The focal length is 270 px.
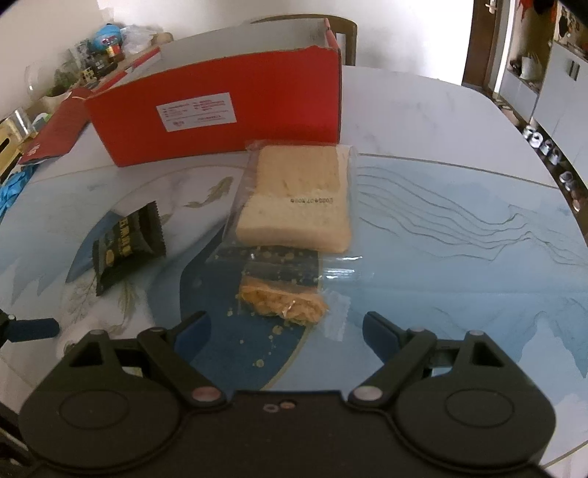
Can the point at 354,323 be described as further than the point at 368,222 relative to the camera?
No

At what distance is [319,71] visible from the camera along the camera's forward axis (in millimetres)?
190

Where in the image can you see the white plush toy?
[74, 336]

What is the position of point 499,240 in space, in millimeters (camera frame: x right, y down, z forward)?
(181, -9, 183)

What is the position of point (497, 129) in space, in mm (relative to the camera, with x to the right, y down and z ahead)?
(301, -175, 280)

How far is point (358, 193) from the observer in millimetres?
223

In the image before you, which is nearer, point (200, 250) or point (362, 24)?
point (200, 250)

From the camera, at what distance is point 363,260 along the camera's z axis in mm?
186

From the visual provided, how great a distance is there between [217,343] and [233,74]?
21.1 cm

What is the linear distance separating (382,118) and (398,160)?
0.09 metres

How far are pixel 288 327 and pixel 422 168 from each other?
0.643 feet

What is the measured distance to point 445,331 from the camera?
0.15 meters

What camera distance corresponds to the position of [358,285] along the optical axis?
0.18 meters

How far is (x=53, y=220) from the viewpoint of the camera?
26.1cm

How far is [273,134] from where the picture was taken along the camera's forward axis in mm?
251

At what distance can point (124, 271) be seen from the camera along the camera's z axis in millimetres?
188

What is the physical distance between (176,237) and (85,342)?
0.16m

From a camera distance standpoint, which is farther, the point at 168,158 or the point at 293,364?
the point at 168,158
